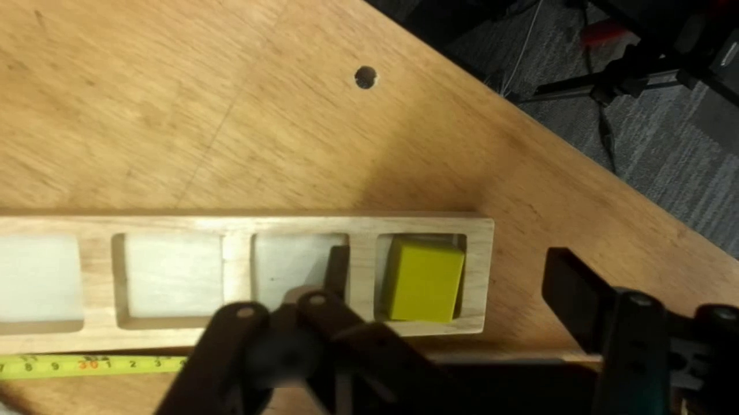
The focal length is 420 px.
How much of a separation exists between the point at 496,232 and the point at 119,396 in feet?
0.592

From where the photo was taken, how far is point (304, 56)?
0.170m

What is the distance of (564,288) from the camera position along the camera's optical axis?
0.484ft

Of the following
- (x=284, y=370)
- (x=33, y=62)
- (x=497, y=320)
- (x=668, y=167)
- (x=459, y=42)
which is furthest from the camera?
(x=668, y=167)

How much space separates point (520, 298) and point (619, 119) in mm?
1199

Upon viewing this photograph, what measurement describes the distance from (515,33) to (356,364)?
1145mm

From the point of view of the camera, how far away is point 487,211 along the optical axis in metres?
0.194

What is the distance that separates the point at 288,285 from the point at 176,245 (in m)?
0.047

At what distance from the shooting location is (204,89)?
16.6 centimetres

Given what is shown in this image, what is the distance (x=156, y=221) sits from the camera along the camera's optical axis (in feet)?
0.524

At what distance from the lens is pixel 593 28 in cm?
47.7

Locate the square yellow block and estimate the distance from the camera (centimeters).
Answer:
(428, 280), 17.5 centimeters

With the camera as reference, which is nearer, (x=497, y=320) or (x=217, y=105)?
(x=217, y=105)

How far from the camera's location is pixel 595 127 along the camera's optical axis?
46.46 inches

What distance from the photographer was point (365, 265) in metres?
0.177

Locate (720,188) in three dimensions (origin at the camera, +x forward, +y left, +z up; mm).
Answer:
(1280, -1050, 65)

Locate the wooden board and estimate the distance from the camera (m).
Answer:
(237,266), 0.171 m

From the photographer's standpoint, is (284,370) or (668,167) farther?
(668,167)

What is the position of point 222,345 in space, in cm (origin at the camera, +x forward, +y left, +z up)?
(9.8, 3.4, -3.1)
